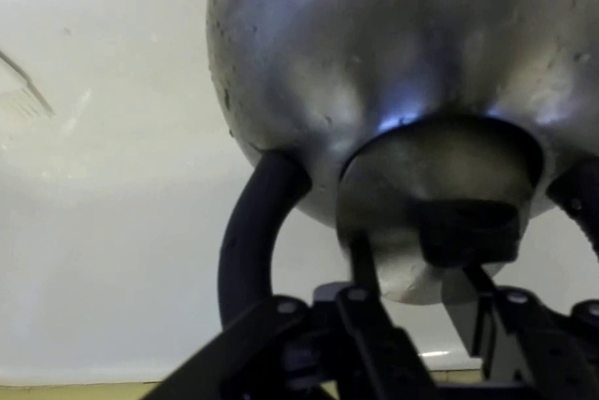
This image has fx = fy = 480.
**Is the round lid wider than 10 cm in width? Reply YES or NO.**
NO.

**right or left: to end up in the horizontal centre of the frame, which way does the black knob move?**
Left.

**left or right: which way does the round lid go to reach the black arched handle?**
Left.

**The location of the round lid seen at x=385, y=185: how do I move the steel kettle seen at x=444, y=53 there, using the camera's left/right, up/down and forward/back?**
Left 1.2 cm / down 3.2 cm / forward 1.7 cm.

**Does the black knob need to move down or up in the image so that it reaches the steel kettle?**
Up.

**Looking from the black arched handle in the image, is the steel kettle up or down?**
Up.

